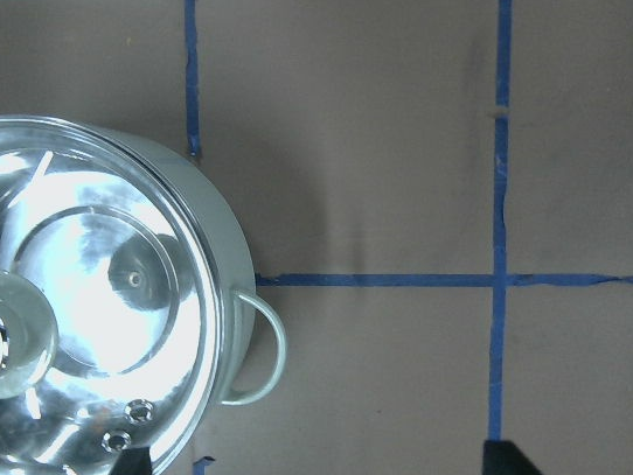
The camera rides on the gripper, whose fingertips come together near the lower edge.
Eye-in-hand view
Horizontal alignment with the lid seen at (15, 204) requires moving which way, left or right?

Left.

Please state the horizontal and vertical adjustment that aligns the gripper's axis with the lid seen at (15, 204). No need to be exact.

20 cm to the left / 7 cm up.

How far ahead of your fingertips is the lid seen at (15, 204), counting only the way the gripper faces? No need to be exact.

Roughly 25 cm.

